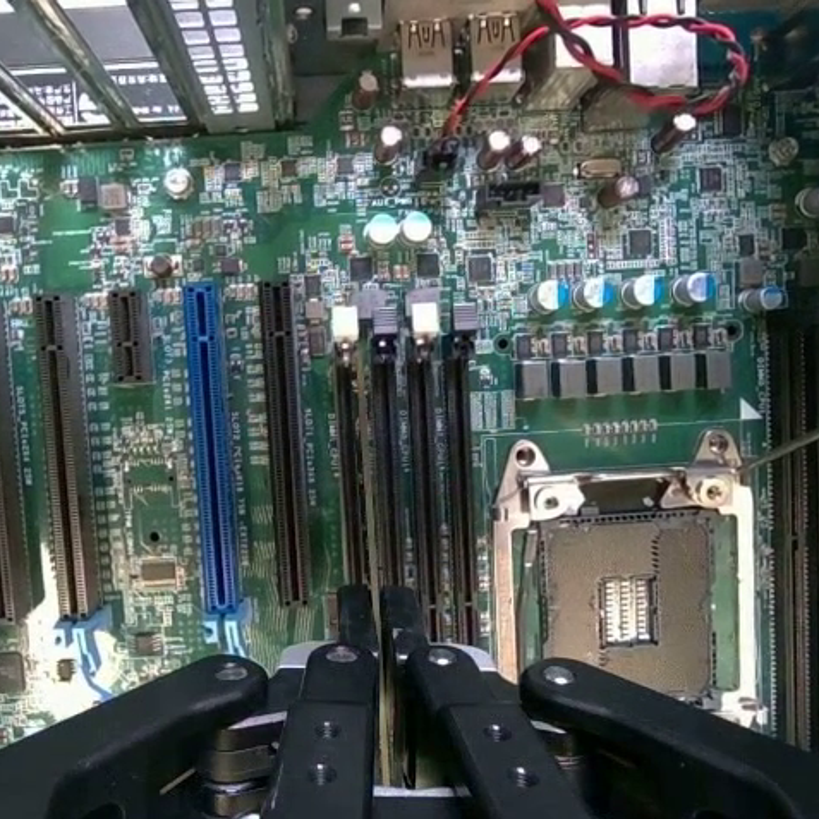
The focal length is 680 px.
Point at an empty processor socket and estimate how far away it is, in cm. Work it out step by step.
Location: (625, 593)
Edges: (541, 606), (709, 606)
Size in pixels = 709 − 541 = 168 px
Real size ≈ 5.0 cm
Distance from the camera = focal length × real size ÷ size in pixels = 680 × 5.0 ÷ 168 = 20.2 cm
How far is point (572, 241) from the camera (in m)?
0.19
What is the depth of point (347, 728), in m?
0.09
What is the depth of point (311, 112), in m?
0.19
